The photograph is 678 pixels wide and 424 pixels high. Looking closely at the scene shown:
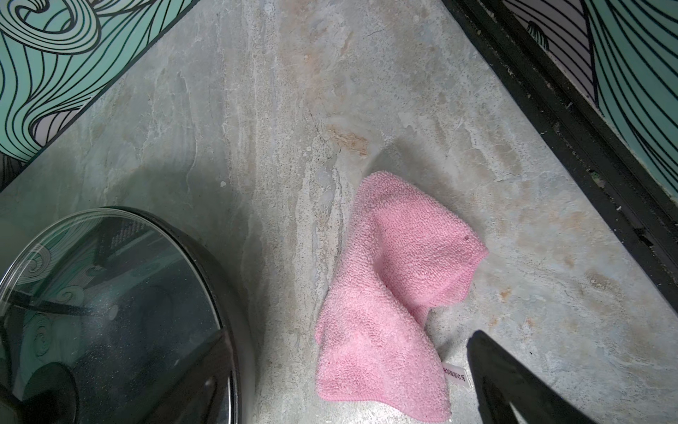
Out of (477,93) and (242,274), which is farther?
(242,274)

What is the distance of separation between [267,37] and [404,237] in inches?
11.61

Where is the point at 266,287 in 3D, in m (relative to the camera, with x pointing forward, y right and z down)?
(0.272, -0.090, 0.083)

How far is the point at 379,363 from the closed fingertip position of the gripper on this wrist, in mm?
128

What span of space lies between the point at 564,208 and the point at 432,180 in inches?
4.39

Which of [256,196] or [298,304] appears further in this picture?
[256,196]

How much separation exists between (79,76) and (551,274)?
2.256 ft

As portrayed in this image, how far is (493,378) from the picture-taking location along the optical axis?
0.253ft

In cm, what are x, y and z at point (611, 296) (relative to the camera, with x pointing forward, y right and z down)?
(19.3, 21.6, 6.6)

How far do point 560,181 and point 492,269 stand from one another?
0.09 m

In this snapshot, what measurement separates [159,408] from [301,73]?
305 millimetres

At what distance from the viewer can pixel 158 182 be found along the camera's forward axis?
0.33m

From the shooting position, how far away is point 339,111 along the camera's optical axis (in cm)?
27.1

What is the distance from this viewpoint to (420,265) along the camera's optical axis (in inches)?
8.13

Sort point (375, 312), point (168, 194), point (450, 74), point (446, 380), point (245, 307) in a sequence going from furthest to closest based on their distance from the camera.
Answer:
point (168, 194) → point (245, 307) → point (450, 74) → point (446, 380) → point (375, 312)

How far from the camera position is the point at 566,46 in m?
0.24

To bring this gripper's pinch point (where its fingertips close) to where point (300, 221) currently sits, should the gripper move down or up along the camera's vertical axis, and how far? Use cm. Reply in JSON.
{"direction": "up", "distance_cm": 3.9}

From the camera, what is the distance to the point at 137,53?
0.38 m

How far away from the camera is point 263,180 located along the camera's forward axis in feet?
0.94

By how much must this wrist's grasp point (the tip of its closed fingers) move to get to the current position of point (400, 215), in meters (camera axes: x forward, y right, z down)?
(0.117, 0.048, -0.046)

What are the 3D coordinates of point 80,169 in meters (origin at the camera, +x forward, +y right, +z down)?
(0.381, -0.425, -0.060)

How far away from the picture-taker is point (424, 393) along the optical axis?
194 mm

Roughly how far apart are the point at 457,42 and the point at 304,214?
23.2cm

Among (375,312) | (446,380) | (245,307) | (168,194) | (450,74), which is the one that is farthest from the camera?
(168,194)

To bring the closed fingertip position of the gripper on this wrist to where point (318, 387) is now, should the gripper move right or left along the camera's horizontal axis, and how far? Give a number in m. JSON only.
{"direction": "left", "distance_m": 0.025}

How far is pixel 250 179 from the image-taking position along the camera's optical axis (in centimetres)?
29.2
